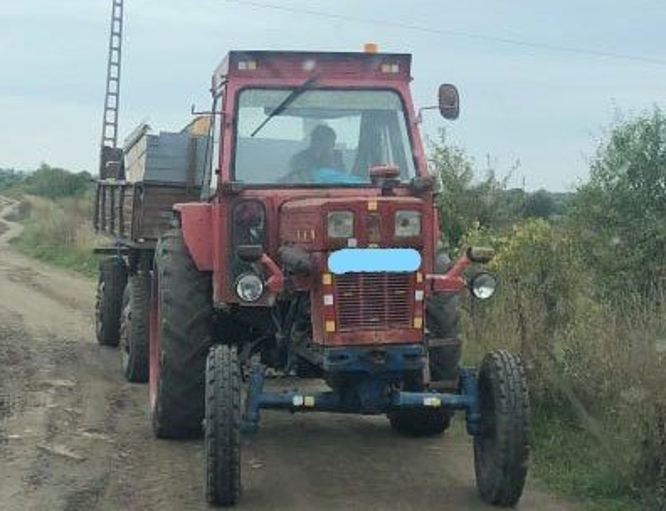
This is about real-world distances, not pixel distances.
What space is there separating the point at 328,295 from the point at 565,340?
3001 mm

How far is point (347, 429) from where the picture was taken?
33.7ft

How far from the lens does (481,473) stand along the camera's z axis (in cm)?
795

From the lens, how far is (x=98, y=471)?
28.1 ft

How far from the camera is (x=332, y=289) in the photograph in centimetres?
787

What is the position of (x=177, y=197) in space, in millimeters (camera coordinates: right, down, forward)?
(-1441, -537, 12200)

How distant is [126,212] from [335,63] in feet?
13.9

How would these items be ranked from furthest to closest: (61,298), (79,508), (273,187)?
(61,298) > (273,187) > (79,508)

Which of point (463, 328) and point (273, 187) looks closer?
point (273, 187)

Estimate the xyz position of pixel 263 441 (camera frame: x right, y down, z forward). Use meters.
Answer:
(-0.51, 1.37, 9.73)

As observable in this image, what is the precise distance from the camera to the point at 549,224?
12.3 meters

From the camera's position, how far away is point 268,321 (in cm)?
897

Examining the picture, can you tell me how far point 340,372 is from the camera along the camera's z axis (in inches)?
315

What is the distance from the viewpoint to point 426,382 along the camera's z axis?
27.5 feet

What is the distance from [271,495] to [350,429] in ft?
7.42

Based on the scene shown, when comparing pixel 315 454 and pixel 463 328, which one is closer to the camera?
pixel 315 454

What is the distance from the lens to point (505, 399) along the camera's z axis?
25.1ft

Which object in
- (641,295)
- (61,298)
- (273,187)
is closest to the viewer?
(273,187)

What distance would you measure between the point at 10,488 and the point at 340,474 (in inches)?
82.9

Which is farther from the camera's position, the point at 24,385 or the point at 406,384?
the point at 24,385

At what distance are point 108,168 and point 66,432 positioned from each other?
22.9ft

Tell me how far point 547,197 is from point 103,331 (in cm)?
652

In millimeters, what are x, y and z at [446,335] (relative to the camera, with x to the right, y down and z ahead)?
(773, 543, 8991)
